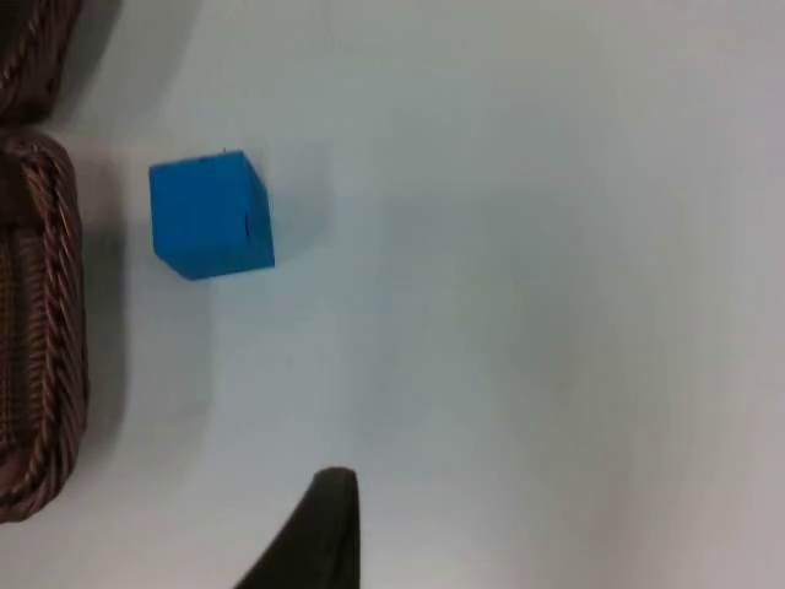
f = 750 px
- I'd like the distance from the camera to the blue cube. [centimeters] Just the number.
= 38
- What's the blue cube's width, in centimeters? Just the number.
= 6
